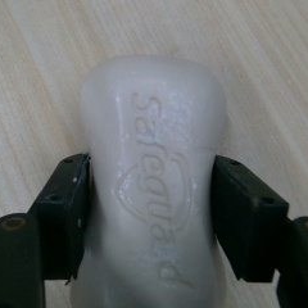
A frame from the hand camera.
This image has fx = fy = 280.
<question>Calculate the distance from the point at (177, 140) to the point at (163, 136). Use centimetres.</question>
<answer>Around 0.4 cm</answer>
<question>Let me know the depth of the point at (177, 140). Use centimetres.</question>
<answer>Around 8.0 cm</answer>
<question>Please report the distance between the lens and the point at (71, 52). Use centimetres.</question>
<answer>Around 11.3 cm</answer>
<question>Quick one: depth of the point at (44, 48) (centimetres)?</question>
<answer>Around 11.1 cm</answer>
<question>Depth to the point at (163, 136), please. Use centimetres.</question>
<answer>Around 7.9 cm</answer>
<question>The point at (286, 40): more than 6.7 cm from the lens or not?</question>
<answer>Yes</answer>
